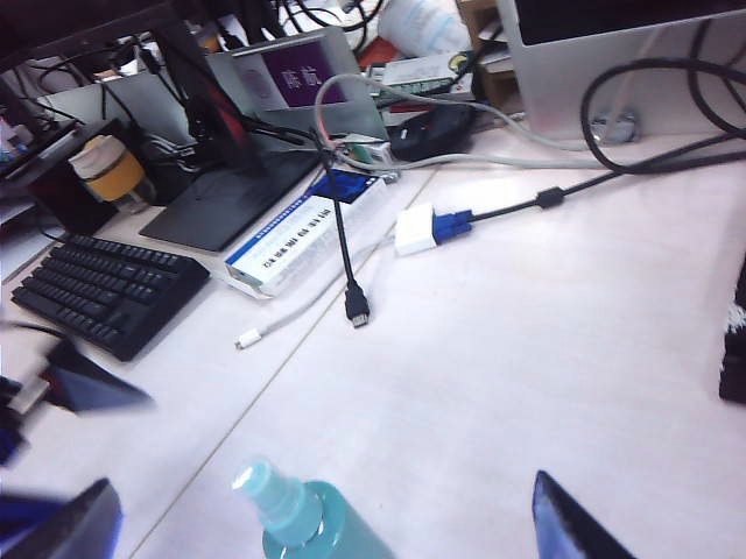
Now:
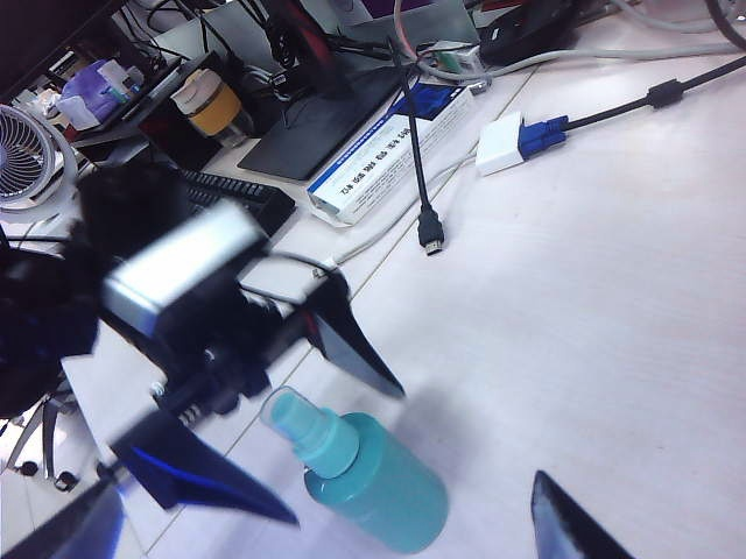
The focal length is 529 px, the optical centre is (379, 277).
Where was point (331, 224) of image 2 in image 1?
[253, 295]
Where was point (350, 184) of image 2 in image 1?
[272, 258]
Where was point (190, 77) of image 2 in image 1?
[91, 142]
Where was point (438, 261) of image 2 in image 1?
[365, 333]
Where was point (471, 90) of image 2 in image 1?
[384, 180]
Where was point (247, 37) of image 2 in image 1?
[154, 109]
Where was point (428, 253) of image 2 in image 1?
[355, 325]
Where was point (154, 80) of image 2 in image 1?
[44, 141]
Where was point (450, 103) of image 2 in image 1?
[366, 189]
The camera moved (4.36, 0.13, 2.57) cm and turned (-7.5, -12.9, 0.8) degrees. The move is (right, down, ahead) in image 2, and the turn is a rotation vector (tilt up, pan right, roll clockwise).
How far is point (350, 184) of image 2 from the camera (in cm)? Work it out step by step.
Same point in image 1: (272, 258)
Lens distortion: small
Corrected for the turn = (272, 258) rotated by (7.5, 12.9, -0.8) degrees = (391, 189)
Disparity in x = 391 - 350 = 41 px
Pixels from centre = 391 - 379 = 12 px
Depth = (focal length * move right - pixels from centre * move ahead) / disparity = (529 * 4.36 - 12 * 2.57) / 41 = (2306.44 - 30.84) / 41 = 2275.6 / 41 = 55.5 cm
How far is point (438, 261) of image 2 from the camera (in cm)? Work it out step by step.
Same point in image 1: (365, 333)
Lens distortion: small
Corrected for the turn = (365, 333) rotated by (7.5, 12.9, -0.8) degrees = (486, 263)
Disparity in x = 486 - 438 = 48 px
Pixels from centre = 486 - 379 = 107 px
Depth = (focal length * move right - pixels from centre * move ahead) / disparity = (529 * 4.36 - 107 * 2.57) / 48 = (2306.44 - 274.99) / 48 = 2031.45 / 48 = 42.3 cm
